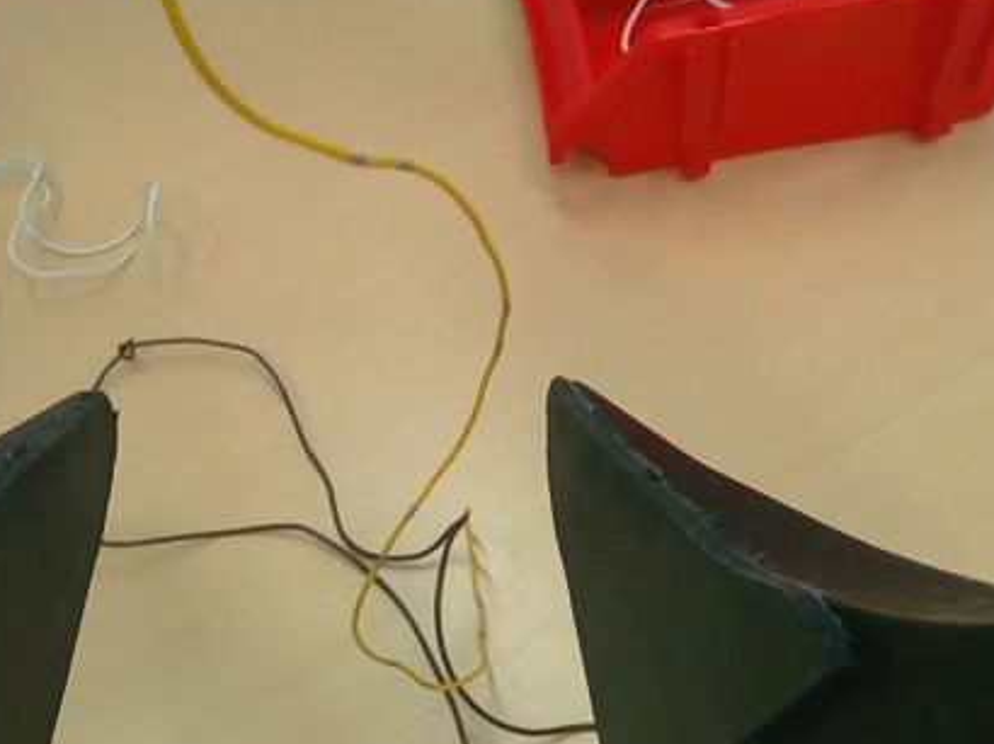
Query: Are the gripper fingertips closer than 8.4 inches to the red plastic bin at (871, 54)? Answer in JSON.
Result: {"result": false}
